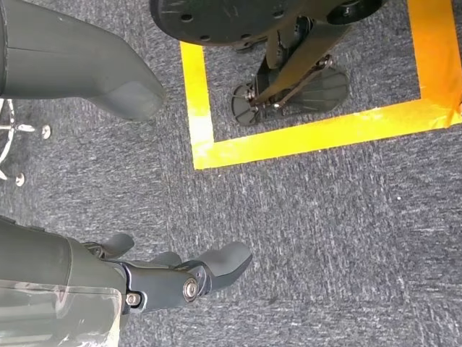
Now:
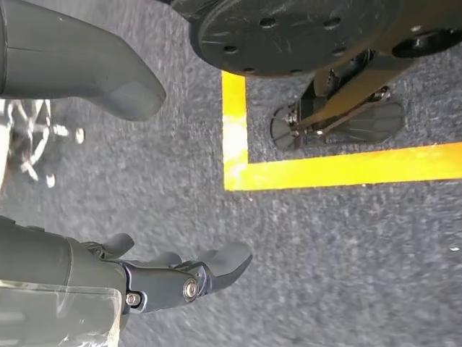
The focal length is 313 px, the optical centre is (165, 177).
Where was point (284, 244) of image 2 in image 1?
[254, 213]
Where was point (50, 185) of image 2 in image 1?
[21, 185]
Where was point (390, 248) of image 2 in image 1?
[346, 205]
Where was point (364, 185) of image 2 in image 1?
[319, 151]
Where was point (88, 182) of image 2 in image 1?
[59, 177]
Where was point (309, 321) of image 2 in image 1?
[282, 280]
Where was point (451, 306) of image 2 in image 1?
[399, 248]
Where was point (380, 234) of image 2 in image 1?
[337, 193]
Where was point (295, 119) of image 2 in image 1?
[253, 94]
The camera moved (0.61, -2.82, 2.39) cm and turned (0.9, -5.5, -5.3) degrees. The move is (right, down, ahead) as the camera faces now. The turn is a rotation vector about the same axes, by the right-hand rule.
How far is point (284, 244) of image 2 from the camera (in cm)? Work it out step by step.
Match in image 1: (254, 213)
Lens distortion: small
With the camera's turn undone = (254, 213) rotated by (-0.9, 5.5, 5.3) degrees = (284, 229)
Parallax in y = 229 − 244 = -15 px
Pixels from centre = 229 − 177 = 52 px
Depth = (focal length × move down − pixels from centre × move ahead) ÷ parallax = (313 × (-2.82) − 52 × 2.39) ÷ (-15) = (-882.66 − 124.28) ÷ (-15) = -1006.94 ÷ (-15) = 67.1 cm
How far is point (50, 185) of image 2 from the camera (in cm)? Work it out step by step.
Match in image 1: (21, 185)
Lens distortion: small
With the camera's turn undone = (21, 185) rotated by (-0.9, 5.5, 5.3) degrees = (56, 178)
Parallax in y = 178 − 185 = -7 px, too small to triangulate
Depth ≈ 114.8 cm
